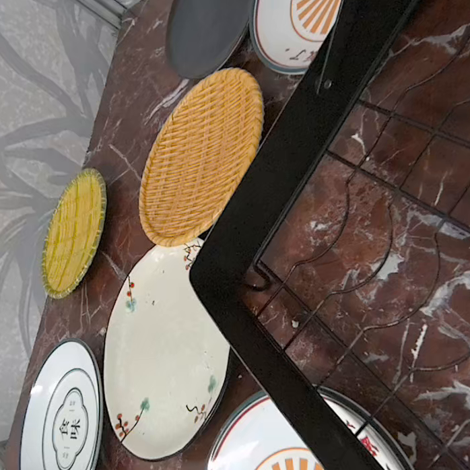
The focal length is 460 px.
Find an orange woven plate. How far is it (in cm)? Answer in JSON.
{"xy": [204, 149], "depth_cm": 47.1}
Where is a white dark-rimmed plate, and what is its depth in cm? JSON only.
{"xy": [65, 401], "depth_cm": 57.1}
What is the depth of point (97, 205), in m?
0.621
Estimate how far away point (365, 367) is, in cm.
26.6
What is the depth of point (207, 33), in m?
0.520
